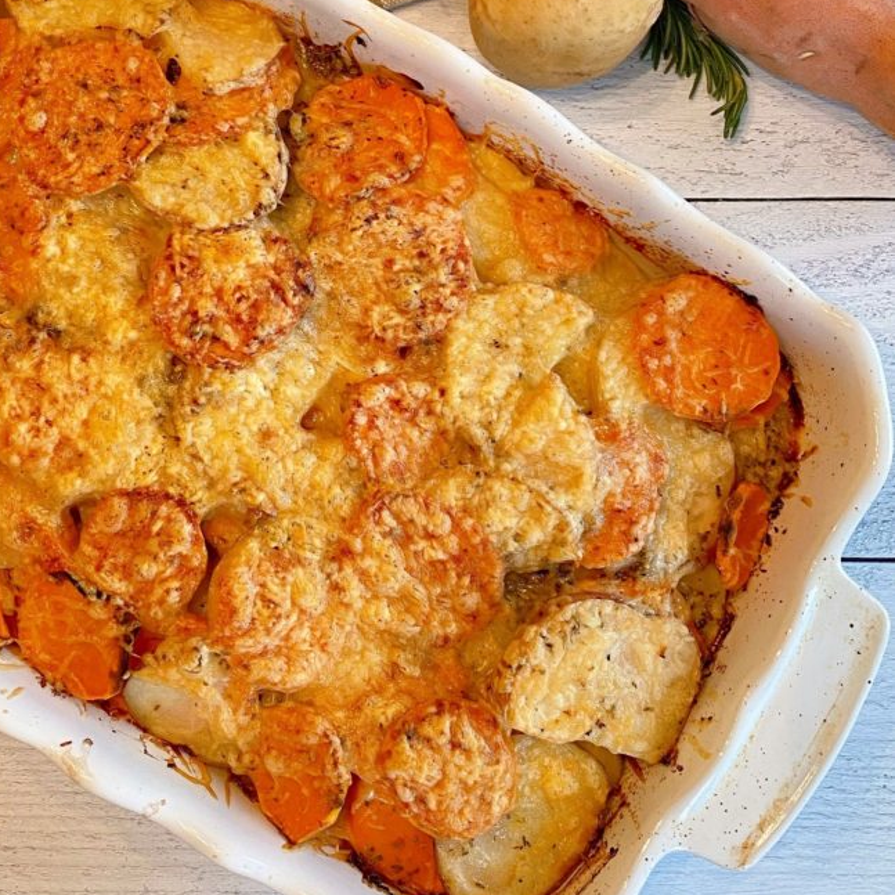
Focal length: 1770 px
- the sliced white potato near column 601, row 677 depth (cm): 61.0
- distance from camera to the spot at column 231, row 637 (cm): 61.6
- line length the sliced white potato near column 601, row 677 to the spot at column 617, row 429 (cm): 8.5
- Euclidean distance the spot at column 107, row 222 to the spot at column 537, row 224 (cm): 15.5
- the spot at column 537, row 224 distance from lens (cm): 63.5
